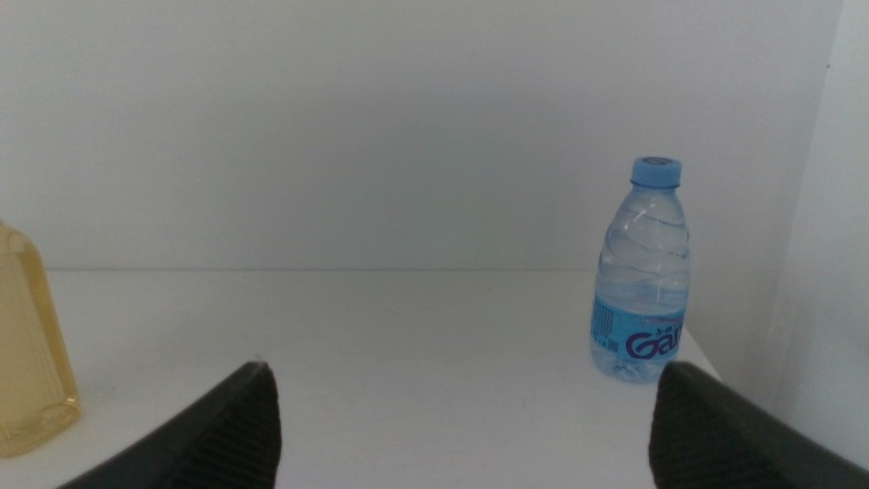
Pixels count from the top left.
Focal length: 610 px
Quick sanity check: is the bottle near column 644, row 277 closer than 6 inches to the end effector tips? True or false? False
